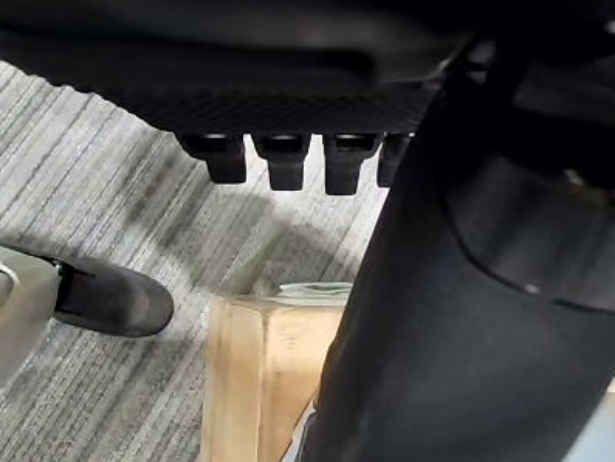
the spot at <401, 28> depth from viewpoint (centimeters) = 5.1
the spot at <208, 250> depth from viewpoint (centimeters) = 53.3
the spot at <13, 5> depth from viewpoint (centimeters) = 5.1
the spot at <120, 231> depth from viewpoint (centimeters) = 50.6
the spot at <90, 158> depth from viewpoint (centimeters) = 50.2
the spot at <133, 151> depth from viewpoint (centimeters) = 51.3
